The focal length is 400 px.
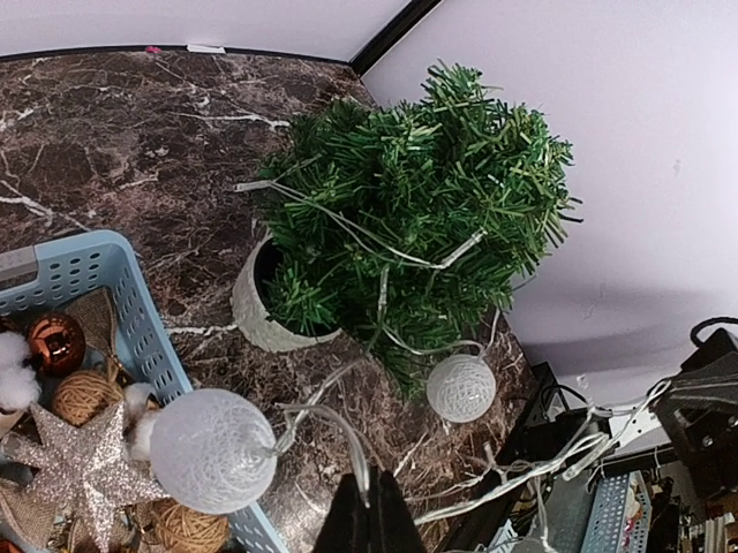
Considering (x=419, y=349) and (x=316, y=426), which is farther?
(x=316, y=426)

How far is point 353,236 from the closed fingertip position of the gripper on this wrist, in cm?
12.1

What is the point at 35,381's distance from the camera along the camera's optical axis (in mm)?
181

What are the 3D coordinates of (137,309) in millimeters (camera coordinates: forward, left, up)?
(234, 147, -21)

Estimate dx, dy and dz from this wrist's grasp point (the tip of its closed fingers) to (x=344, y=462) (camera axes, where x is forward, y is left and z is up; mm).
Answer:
(267, 17, -127)

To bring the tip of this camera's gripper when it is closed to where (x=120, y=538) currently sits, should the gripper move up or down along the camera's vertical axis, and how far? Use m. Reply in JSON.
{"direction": "down", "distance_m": 0.126}

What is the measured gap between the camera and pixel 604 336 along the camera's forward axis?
635 millimetres

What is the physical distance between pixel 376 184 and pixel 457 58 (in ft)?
2.008

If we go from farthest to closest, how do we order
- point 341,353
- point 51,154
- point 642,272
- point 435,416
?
point 642,272 > point 435,416 > point 341,353 > point 51,154

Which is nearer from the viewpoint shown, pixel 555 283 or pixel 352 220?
pixel 352 220

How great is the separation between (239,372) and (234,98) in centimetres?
34.9

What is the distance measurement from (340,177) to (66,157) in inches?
11.46

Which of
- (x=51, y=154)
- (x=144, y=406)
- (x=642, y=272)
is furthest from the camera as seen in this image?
(x=642, y=272)

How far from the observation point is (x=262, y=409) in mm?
332

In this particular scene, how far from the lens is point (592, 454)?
436mm

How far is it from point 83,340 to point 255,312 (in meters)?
0.138

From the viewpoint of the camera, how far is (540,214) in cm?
19.6

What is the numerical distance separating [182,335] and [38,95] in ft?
0.985

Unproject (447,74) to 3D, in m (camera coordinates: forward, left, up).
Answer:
(0.197, -0.049, 0.113)

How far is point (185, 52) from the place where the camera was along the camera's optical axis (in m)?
0.441

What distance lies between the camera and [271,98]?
1.682ft

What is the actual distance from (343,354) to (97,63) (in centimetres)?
44.3

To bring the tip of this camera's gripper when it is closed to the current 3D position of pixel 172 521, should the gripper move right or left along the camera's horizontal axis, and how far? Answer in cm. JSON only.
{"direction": "left", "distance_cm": 12.3}

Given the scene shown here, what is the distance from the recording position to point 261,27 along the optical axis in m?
0.522

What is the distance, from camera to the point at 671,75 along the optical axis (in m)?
0.430

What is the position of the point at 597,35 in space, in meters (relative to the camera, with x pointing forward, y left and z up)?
(0.482, -0.393, 0.400)

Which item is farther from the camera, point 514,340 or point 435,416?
point 514,340
